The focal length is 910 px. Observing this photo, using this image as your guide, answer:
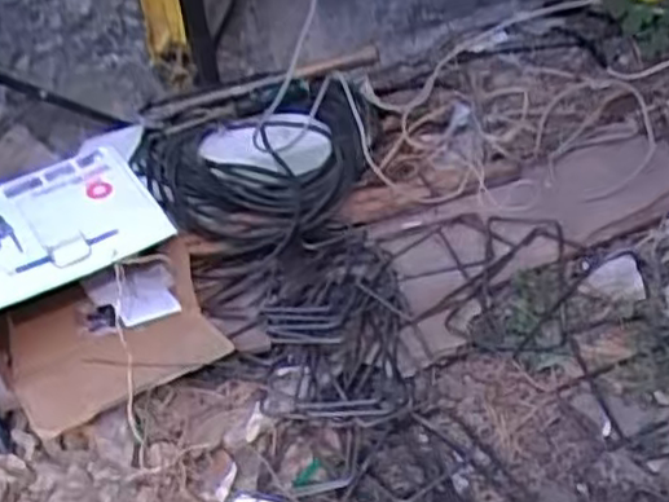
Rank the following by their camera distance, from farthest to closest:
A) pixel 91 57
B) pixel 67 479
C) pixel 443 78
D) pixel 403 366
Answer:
pixel 443 78 > pixel 91 57 > pixel 403 366 > pixel 67 479

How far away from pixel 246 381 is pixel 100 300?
20.2 centimetres

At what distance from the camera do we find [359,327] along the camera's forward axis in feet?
3.304

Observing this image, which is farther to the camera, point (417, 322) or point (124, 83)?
point (124, 83)

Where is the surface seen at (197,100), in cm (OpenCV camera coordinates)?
(-19.0, -20.9, 125.2)

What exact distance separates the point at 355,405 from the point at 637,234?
43.8cm

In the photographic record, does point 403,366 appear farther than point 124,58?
No

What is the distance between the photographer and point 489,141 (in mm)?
1250

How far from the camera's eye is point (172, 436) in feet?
2.981

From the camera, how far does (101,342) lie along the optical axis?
98.1 cm

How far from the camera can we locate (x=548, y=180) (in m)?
1.196

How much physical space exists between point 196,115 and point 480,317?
48.1 cm

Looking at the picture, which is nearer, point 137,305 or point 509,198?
point 137,305

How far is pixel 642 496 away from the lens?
0.830m

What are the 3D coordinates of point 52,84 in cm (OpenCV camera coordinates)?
(-38.2, -22.5, 122.2)

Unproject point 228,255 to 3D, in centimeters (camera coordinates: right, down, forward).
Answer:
(-13.0, 0.6, 110.7)

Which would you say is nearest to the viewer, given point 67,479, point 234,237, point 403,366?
point 67,479

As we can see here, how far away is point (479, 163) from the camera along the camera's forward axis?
1206 millimetres

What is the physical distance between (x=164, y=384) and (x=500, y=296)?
0.392 meters

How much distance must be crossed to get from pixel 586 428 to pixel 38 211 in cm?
61.5

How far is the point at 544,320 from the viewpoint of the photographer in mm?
1016

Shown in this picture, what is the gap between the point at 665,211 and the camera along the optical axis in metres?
1.132

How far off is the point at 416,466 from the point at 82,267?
38.9 centimetres
